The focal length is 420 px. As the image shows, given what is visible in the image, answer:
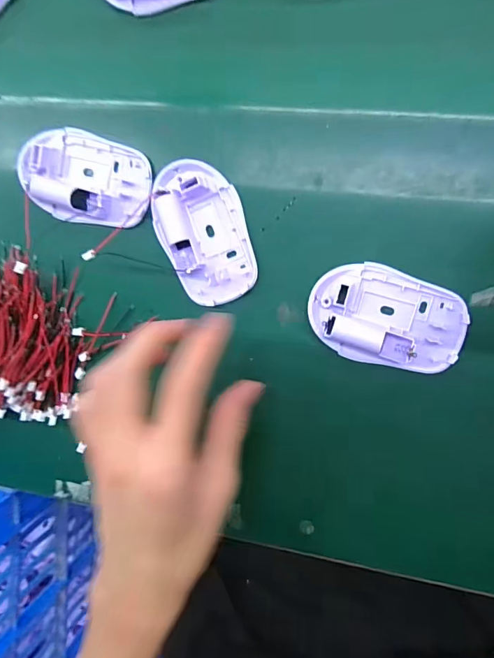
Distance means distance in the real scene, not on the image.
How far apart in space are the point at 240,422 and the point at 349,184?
164 mm

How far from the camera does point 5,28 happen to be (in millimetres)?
316

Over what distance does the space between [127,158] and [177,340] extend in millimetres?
146

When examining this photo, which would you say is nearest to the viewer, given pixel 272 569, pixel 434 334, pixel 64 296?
pixel 434 334

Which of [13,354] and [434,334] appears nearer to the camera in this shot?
[434,334]

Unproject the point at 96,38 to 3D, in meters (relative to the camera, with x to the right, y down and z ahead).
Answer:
(-0.112, -0.218, 0.305)

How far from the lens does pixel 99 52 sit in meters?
0.311

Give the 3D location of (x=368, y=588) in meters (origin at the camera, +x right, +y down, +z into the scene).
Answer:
(0.101, 0.212, 0.352)

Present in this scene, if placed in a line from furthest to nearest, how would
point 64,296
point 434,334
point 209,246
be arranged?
point 64,296 → point 209,246 → point 434,334

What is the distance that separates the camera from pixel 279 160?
0.883ft

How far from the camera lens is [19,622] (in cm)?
39.7

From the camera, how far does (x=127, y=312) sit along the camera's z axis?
310 mm

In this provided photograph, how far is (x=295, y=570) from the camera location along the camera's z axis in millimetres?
370

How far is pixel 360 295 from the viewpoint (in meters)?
0.268

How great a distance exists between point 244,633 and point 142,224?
1.039 feet

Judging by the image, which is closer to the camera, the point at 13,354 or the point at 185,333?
the point at 185,333

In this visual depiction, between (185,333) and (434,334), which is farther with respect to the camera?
(434,334)

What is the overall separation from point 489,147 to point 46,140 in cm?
29.5

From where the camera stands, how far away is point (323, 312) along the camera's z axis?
27.2 cm

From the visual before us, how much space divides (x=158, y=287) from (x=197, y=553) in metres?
0.169

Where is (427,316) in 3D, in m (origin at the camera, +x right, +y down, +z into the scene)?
(0.115, -0.009, 0.260)

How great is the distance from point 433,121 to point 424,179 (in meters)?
0.035

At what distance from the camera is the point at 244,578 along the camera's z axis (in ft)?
1.209
